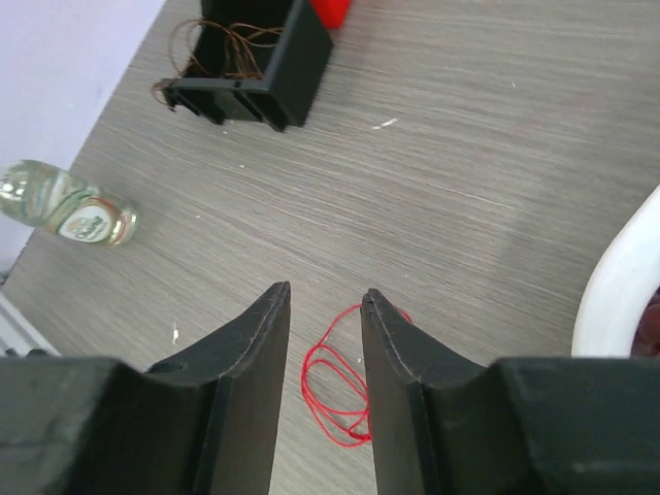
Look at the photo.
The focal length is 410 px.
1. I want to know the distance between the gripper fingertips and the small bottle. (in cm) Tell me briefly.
The fingertips are 36.7 cm from the small bottle.
